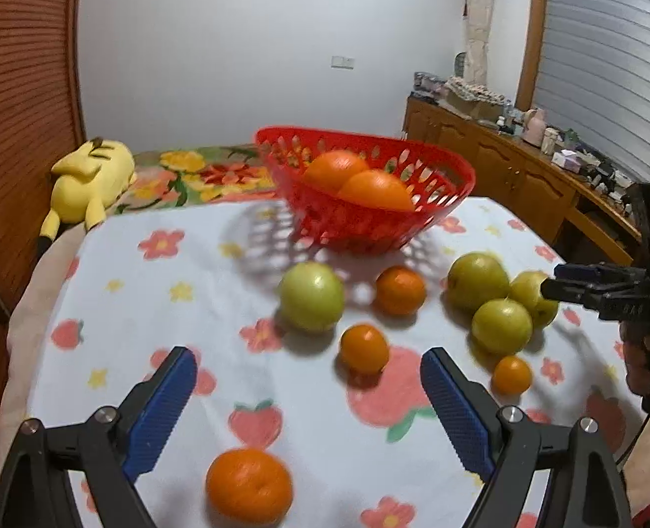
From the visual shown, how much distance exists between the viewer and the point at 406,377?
0.215m

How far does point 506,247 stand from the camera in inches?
15.44

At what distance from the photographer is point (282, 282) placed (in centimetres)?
22.9

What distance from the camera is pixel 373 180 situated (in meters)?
0.292

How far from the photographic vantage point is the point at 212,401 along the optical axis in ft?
0.589

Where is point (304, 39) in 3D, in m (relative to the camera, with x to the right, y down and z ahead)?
(-0.117, -1.486, 1.622)

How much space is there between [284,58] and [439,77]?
111.6 cm

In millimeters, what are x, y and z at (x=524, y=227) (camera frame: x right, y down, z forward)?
(355, -65, 459)

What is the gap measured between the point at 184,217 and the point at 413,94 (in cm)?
228.8

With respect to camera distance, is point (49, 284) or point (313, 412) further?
point (49, 284)

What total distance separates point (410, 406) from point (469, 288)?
4.69 inches

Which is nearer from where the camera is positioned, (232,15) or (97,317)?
(97,317)

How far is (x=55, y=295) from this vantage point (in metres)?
0.452

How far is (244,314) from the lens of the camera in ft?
0.803

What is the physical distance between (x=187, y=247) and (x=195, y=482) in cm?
23.5

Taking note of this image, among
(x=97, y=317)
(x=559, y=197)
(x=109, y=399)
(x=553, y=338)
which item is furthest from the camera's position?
(x=559, y=197)

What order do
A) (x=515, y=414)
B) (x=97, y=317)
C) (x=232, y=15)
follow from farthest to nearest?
(x=232, y=15)
(x=97, y=317)
(x=515, y=414)

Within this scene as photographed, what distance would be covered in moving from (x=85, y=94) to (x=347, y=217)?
2184 mm

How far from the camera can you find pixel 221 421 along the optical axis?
169 mm

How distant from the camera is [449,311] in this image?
27.8cm

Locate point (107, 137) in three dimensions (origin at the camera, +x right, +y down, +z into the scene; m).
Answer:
(-1.481, -0.875, 1.570)

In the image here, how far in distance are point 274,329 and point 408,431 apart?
129 millimetres

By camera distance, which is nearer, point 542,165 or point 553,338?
point 553,338
